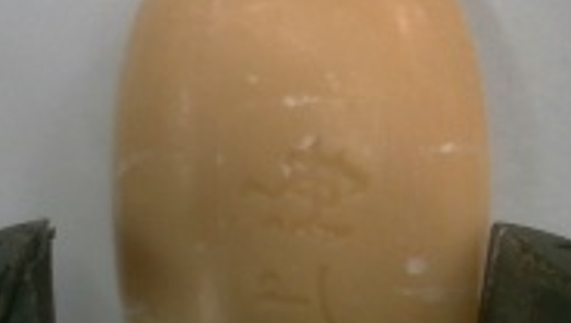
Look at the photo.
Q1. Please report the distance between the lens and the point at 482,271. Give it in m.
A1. Around 0.093 m.

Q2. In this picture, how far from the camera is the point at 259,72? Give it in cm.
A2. Around 9.6 cm.

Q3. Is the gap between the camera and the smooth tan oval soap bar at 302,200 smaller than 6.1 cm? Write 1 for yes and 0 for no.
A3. 0

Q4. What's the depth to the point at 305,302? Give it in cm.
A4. Around 9.9 cm.

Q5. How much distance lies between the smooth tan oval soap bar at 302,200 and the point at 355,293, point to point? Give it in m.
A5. Around 0.016 m.

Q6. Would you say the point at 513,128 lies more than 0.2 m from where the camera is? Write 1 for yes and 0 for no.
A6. 0

